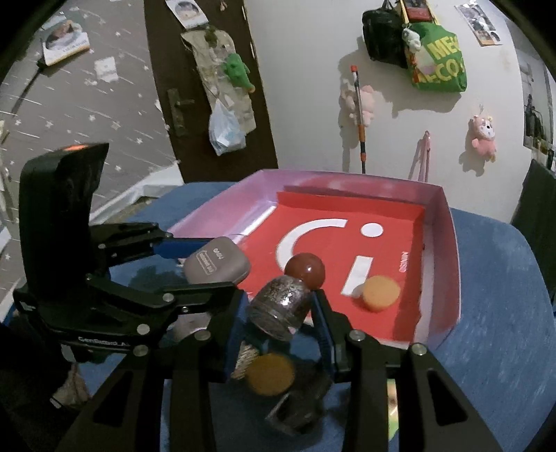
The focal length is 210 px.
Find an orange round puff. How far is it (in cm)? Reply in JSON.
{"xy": [381, 292], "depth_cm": 18.1}
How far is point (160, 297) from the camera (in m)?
0.106
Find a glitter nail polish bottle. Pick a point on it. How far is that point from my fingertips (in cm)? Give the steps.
Where the fingertips would meet: at (280, 299), depth ≈ 12.9 cm
Glitter nail polish bottle: at (281, 306), depth ≈ 10.6 cm
Forward = object depth - fingertip depth = 10.6 - 12.9 = -2.3 cm
Right of the fingertips ≈ 0.1 cm
Down from the fingertips ≈ -0.3 cm
Distance = √(forward² + right² + down²) = √((-2.3)² + 0.1² + (-0.3)²) = 2.3 cm
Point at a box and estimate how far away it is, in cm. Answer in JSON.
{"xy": [451, 278], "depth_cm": 13.1}
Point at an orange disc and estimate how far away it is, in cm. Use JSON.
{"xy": [269, 373], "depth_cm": 14.4}
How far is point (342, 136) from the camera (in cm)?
118.8
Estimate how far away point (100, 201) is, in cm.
58.8
